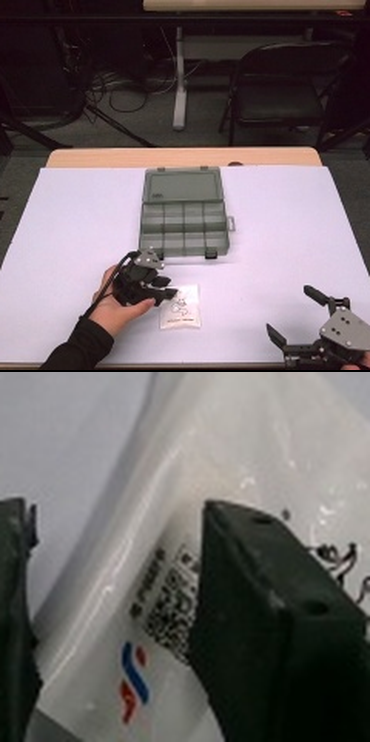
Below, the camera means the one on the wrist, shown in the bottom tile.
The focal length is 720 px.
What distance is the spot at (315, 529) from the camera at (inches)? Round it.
5 in
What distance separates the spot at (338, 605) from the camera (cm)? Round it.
8 cm
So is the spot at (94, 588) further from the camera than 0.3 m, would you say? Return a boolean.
false
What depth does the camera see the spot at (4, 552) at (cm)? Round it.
8 cm
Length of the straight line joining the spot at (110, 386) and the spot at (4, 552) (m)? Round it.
0.06 m
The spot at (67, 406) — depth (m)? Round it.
0.12 m
